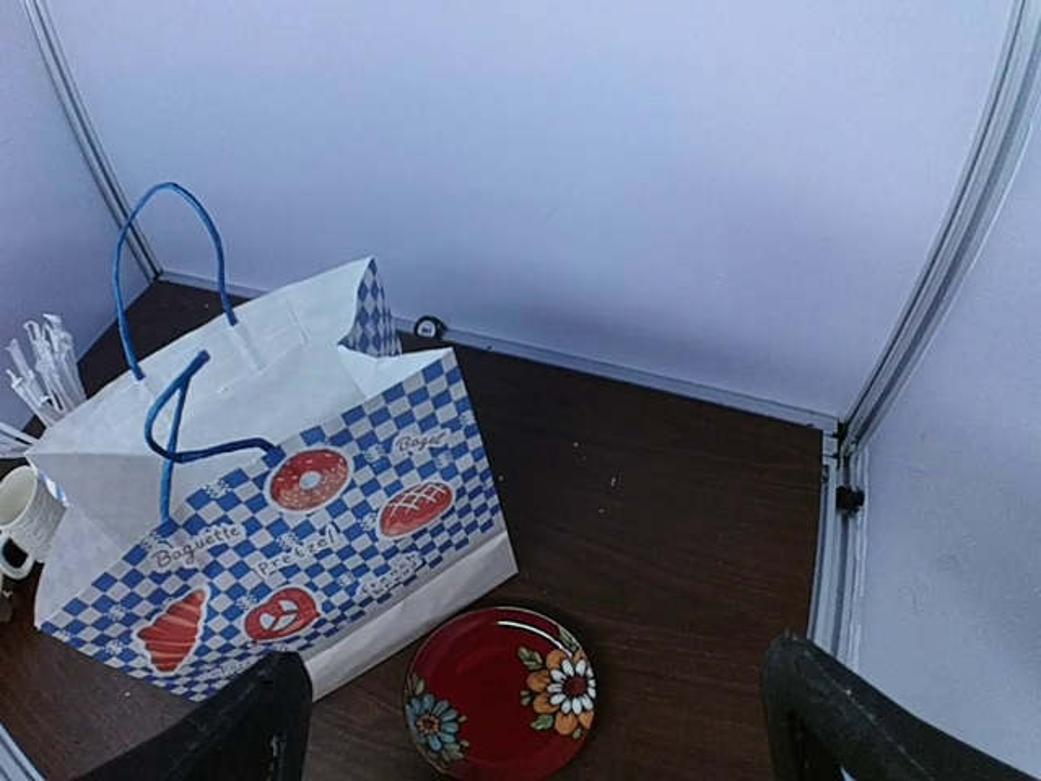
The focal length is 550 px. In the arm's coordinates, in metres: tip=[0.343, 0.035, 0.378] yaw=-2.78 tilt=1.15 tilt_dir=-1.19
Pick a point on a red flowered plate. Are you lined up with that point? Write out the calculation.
Red flowered plate: at (500, 684)
Going straight down, the gripper lands at: (555, 770)
Offset right in the picture ≈ -0.044 m
Offset up in the picture ≈ 0.074 m
Picture right, in the arm's axes = (cos(yaw), sin(yaw)) = (cos(-2.78), sin(-2.78)) = (-0.935, -0.354)
Picture up, in the arm's axes = (-sin(yaw), cos(yaw)) = (0.354, -0.935)
Move = offset right · picture right + offset up · picture up = -0.044 · (-0.935, -0.354) + 0.074 · (0.354, -0.935) = (0.067, -0.054) m
Goal = tip + move = (0.343, 0.035) + (0.067, -0.054) = (0.410, -0.019) m
Distance to move = √(0.067² + (-0.054)²) = 0.086 m
Lined up (within 0.02 m)? 0.086 ≥ 0.02, so no
